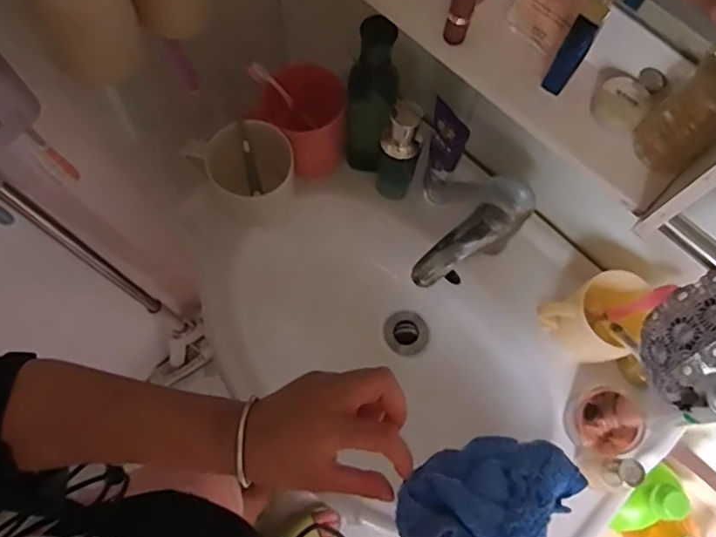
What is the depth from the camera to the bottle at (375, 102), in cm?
61.9
